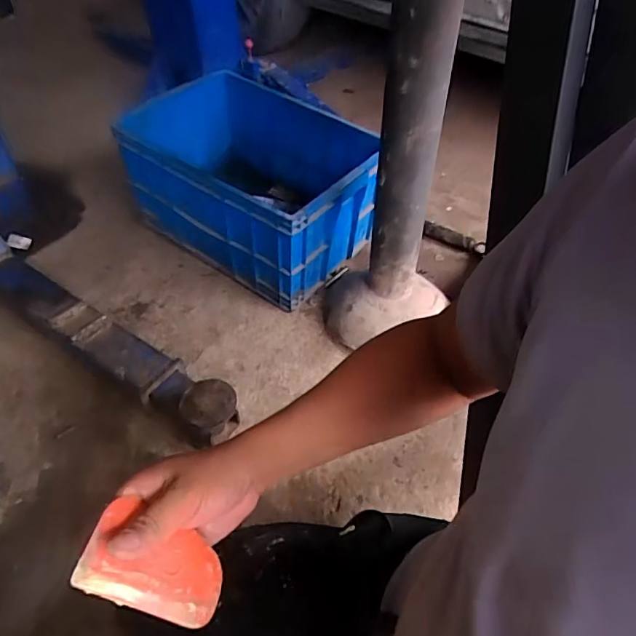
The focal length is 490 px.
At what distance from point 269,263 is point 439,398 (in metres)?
0.717

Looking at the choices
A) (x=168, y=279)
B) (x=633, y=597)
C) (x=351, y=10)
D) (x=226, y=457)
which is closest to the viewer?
(x=633, y=597)

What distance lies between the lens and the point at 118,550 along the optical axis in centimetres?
32.2

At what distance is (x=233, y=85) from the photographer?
125.3 cm

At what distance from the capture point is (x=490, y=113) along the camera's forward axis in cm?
151.5

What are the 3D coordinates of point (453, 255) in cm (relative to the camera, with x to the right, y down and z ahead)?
(37.5, -17.4, 134.3)

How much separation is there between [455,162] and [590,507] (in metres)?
1.489

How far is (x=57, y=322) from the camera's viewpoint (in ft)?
3.437

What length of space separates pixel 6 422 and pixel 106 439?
21.3 cm

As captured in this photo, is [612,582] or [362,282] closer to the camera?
[612,582]

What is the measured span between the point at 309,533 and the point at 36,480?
60.7 centimetres

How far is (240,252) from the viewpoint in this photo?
1151 millimetres

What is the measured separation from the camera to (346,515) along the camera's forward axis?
0.866 meters

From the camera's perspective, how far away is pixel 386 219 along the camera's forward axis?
0.961 m

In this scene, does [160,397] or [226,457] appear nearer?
[226,457]

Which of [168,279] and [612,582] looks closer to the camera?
[612,582]

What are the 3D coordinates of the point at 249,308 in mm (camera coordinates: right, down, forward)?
(-167, -24, 1192)

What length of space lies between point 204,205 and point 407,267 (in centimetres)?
47.9

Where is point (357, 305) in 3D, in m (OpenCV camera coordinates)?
(0.089, -0.029, 1.091)

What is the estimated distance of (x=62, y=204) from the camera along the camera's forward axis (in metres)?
1.413

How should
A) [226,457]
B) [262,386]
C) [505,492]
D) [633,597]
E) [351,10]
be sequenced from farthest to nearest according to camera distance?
[351,10] → [262,386] → [226,457] → [505,492] → [633,597]

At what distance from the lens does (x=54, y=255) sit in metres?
1.318

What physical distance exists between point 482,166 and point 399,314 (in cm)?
71.7
